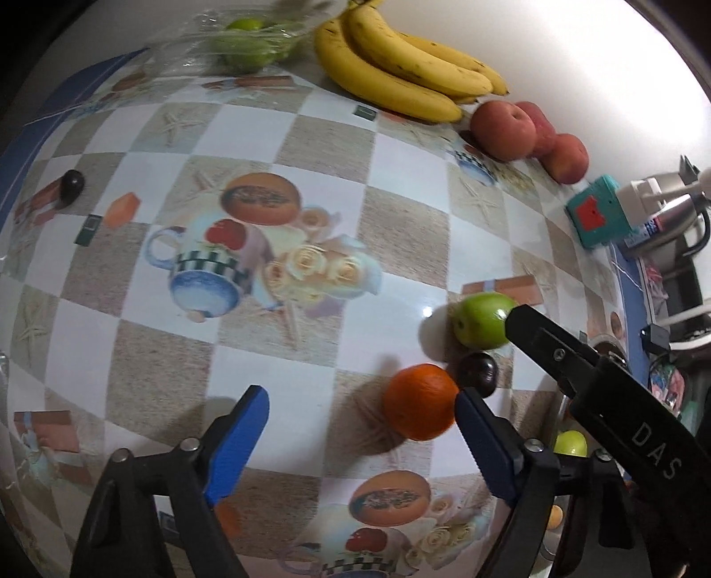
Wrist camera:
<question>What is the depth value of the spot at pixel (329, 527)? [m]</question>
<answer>0.121 metres.</answer>
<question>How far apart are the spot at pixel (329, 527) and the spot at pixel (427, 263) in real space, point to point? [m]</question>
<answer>0.178 metres.</answer>
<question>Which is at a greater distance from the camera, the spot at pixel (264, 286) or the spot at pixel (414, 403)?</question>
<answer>The spot at pixel (264, 286).</answer>
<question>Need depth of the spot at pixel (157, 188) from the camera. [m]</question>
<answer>0.134 metres.</answer>
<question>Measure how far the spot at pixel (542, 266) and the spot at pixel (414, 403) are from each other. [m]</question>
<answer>0.198 metres.</answer>
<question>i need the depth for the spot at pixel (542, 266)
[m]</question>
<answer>0.216 metres.</answer>
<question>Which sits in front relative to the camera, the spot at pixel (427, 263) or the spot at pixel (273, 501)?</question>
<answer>The spot at pixel (273, 501).</answer>
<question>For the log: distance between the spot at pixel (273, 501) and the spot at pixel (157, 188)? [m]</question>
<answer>0.210 metres.</answer>
